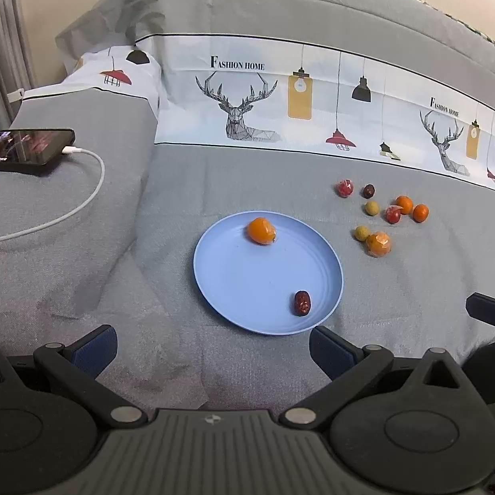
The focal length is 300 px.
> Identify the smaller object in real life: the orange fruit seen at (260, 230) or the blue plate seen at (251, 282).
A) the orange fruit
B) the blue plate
A) the orange fruit
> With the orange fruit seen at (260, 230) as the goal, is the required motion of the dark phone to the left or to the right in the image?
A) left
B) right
B) right
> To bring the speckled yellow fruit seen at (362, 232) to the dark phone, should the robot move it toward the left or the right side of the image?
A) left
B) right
A) left
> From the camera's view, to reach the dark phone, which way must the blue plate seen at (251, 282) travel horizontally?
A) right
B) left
B) left
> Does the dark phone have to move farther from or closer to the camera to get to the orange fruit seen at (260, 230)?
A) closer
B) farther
B) farther
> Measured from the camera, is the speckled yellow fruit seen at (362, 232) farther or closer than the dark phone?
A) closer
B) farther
B) farther
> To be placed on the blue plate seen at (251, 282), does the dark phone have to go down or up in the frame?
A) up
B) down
B) down
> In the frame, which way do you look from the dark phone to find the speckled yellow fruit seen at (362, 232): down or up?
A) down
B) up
A) down
